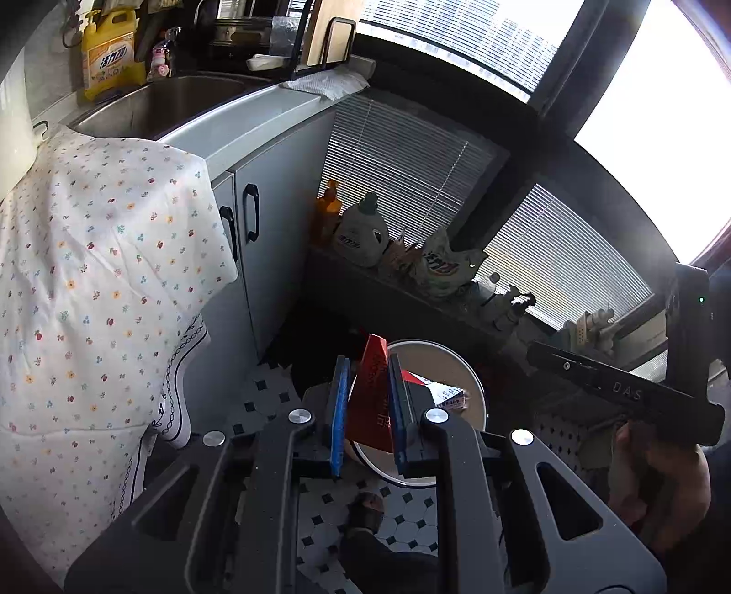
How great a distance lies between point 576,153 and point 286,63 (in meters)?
0.680

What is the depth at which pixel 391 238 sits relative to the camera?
2.982ft

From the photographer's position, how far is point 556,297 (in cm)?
84.7

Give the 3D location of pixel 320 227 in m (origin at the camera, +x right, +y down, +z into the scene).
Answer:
(-0.139, -0.204, 0.857)

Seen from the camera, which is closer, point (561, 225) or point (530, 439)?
point (530, 439)

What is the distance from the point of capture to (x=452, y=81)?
503mm

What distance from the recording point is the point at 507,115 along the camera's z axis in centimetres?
51.2

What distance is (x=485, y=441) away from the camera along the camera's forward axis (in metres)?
0.071

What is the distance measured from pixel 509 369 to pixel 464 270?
20.57 inches

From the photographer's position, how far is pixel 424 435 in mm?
73

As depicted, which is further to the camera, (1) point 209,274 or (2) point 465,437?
(1) point 209,274

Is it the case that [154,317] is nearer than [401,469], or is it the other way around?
[401,469]

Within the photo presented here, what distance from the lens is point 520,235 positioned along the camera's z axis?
0.747 metres

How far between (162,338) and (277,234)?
1.247 ft

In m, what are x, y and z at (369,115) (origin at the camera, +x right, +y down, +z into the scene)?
(0.013, -0.471, 0.642)

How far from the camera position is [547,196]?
619 mm

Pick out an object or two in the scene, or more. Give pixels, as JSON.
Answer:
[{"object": "round white bin", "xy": [473, 389]}]

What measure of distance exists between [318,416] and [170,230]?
0.246 meters
